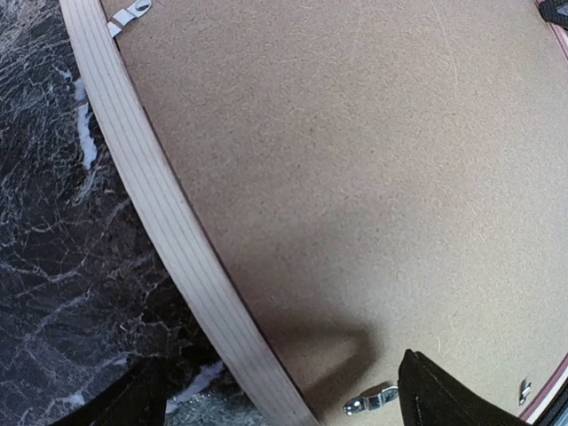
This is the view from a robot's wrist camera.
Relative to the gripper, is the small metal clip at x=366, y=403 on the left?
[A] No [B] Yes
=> A
